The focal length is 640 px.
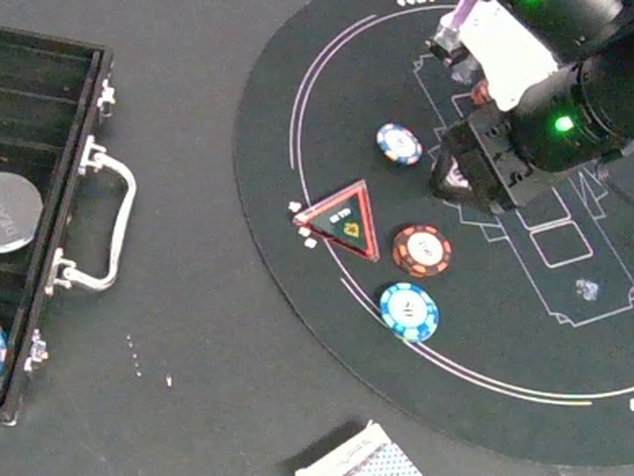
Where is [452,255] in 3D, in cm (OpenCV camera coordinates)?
(10.4, 1.4, 51.5)

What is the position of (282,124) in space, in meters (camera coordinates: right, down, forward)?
(-0.029, -0.093, 0.538)

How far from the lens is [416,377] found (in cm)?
45.6

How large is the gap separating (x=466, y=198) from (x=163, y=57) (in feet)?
0.904

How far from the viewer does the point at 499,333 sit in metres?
0.491

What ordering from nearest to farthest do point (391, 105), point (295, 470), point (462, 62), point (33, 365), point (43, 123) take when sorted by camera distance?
1. point (33, 365)
2. point (295, 470)
3. point (462, 62)
4. point (43, 123)
5. point (391, 105)

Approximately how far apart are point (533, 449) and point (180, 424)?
0.803ft

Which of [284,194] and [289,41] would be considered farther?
[289,41]

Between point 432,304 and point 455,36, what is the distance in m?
0.182

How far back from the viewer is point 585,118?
0.374 m

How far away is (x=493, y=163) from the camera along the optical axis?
1.357 ft

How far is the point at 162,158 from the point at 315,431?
23.7 cm

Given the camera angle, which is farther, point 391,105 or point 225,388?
point 391,105

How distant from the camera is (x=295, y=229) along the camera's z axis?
0.492m

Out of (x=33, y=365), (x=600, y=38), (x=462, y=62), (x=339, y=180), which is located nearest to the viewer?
(x=600, y=38)

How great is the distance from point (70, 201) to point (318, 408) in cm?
22.0

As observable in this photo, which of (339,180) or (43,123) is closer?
(43,123)

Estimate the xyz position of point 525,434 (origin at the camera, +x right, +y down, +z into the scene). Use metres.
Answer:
(0.145, 0.138, 0.456)

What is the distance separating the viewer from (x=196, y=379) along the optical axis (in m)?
0.418

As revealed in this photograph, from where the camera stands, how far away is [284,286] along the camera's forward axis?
18.32 inches

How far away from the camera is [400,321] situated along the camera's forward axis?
1.519 feet

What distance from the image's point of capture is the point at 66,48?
1.590 ft

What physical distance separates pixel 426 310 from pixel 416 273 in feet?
0.104
